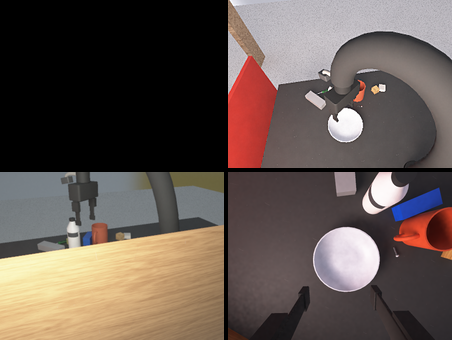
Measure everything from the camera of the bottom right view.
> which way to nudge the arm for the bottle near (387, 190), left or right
Right
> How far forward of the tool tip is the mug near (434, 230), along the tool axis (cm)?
17 centimetres
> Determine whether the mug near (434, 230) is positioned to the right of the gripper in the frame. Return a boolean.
True
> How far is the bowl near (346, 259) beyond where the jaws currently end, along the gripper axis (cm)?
19 centimetres
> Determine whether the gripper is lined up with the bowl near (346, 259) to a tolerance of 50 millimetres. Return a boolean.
True
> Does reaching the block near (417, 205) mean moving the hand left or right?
Right
